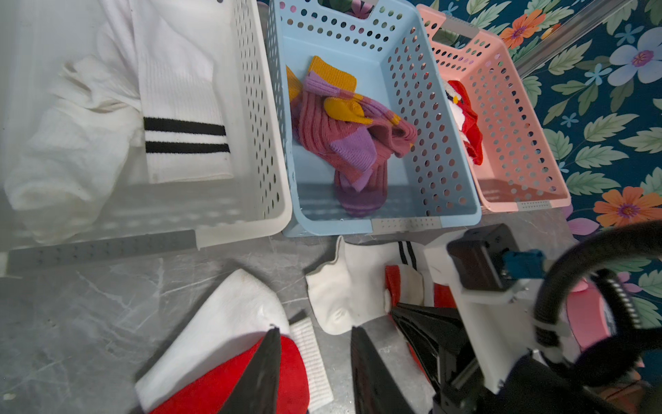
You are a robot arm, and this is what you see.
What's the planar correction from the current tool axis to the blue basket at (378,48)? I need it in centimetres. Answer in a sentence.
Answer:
The sideways and vertical offset from the gripper's axis to the blue basket at (378,48) is 9.2 centimetres right and 13.4 centimetres up.
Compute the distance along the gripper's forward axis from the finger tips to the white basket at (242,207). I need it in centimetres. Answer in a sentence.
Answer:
The forward offset of the white basket at (242,207) from the gripper's fingertips along the gripper's pointing direction is 14.9 centimetres.
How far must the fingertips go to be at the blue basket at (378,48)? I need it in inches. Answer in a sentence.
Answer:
The blue basket at (378,48) is located 15.8 inches from the end effector's fingertips.
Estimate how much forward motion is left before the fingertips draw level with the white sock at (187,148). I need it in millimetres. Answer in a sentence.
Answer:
The along-axis distance from the fingertips to the white sock at (187,148) works out to 154 millimetres.
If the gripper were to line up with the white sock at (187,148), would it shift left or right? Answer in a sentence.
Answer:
The white sock at (187,148) lies to the gripper's left.
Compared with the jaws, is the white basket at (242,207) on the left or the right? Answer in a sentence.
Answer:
To bring the tool in line with the white basket at (242,207), nudge it left.
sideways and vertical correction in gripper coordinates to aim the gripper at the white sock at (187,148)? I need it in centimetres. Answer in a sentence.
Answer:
The in-plane displacement from the gripper axis to the white sock at (187,148) amounts to 12.4 centimetres left and 3.6 centimetres up.
